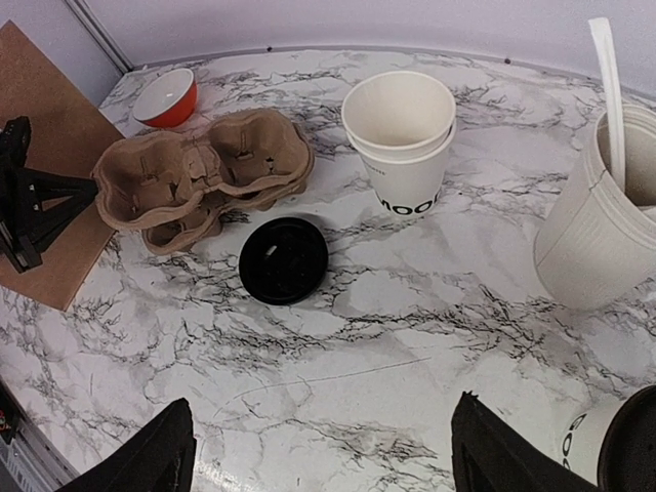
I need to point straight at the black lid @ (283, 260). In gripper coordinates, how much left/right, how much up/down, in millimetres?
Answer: Move the gripper 37 mm left and 85 mm down.
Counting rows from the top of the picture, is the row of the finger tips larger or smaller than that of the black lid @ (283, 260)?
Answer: The row number is larger for the finger tips.
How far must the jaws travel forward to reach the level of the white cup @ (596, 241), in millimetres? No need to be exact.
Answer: 106 mm from the fingertips.
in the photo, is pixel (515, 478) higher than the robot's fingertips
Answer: No.
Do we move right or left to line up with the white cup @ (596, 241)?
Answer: The white cup @ (596, 241)? right.
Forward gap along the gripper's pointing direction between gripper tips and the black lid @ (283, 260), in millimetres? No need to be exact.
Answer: 253 mm in the pointing direction.
